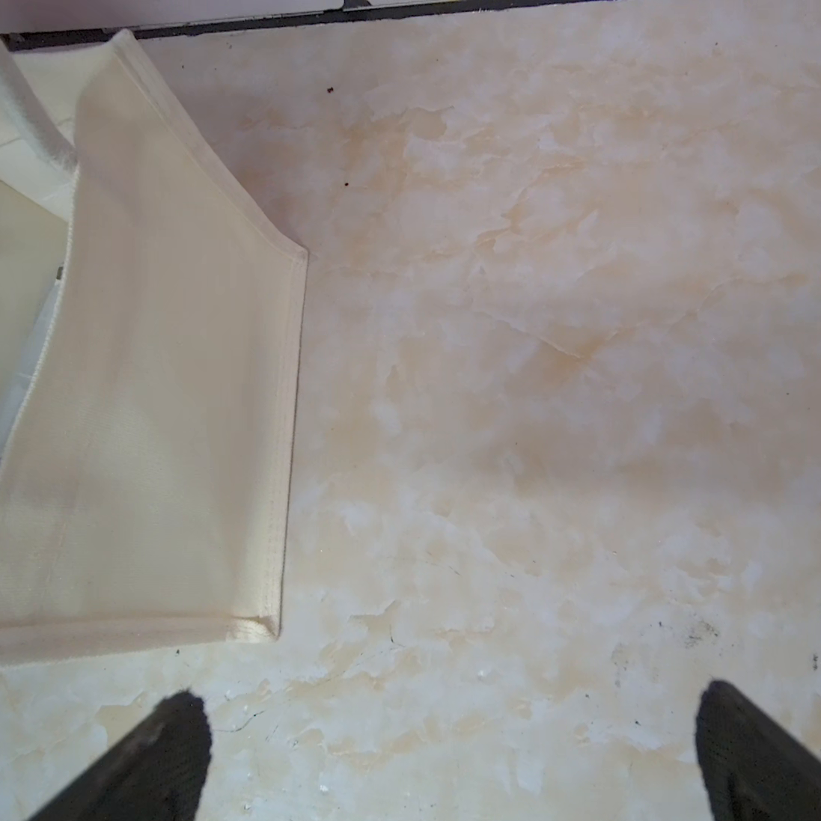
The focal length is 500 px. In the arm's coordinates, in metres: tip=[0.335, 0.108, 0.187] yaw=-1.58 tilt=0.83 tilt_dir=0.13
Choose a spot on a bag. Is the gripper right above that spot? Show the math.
Bag: at (140, 388)
Where the gripper would land: (508, 670)
Offset right in the image ≈ -0.143 m
Offset up in the image ≈ 0.103 m
Image right, in the arm's axes = (cos(yaw), sin(yaw)) = (cos(-1.58), sin(-1.58)) = (-0.009, -1.000)
Image up, in the arm's axes = (-sin(yaw), cos(yaw)) = (1.000, -0.009)
Move = offset right × image right + offset up × image up = -0.143 × (-0.009, -1.000) + 0.103 × (1.000, -0.009) = (0.104, 0.142) m
New position = tip + move = (0.335, 0.108) + (0.104, 0.142) = (0.439, 0.250) m
Distance to move = √(0.104² + 0.142²) = 0.176 m
Lined up (within 0.02 m)? 0.176 ≥ 0.02, so no
